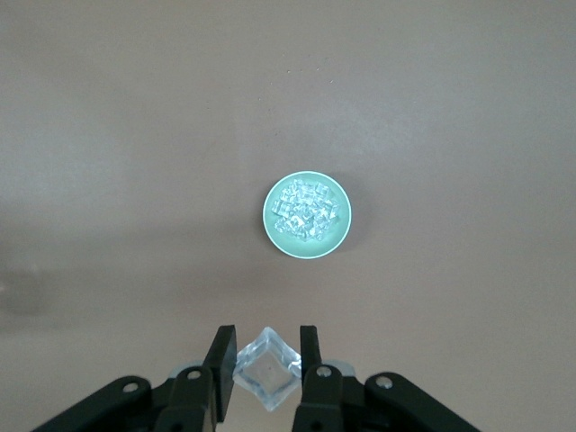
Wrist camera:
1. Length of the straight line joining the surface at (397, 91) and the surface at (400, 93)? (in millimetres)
~6 millimetres
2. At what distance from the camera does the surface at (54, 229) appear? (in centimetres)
~61 centimetres
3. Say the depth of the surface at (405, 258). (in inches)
~23 inches
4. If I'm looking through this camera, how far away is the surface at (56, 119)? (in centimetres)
~58 centimetres
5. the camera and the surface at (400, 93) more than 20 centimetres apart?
yes
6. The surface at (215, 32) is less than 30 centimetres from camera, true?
no
